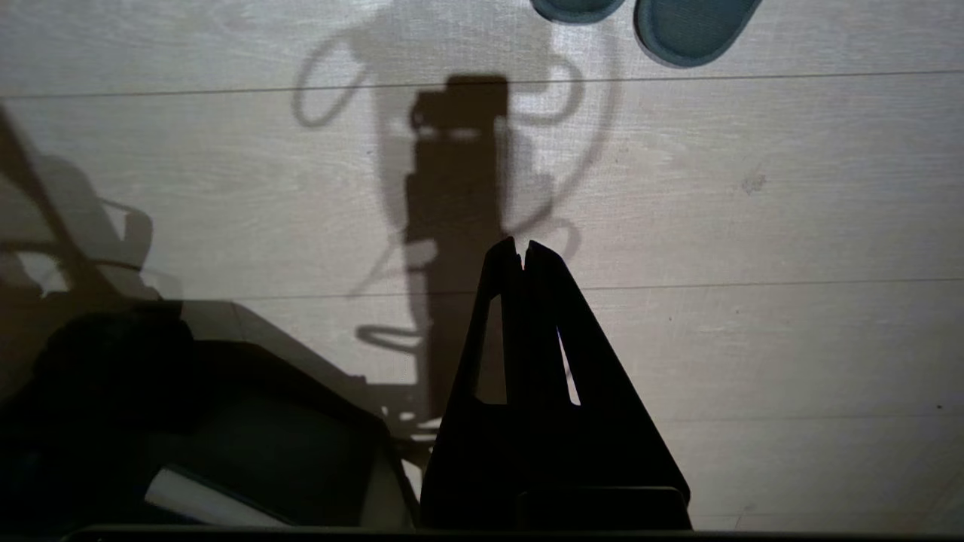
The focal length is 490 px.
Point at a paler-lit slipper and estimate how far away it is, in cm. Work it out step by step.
Pixel: (687, 28)
Endpoints: (637, 33), (739, 33)
Apparent size = 739 − 637 = 102 px
Actual size ≈ 7.2 cm
Depth = focal length × actual size ÷ apparent size = 490 × 7.2 ÷ 102 = 34.6 cm
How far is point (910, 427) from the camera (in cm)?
59.3
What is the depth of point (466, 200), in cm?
42.8
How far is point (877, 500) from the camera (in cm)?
66.9
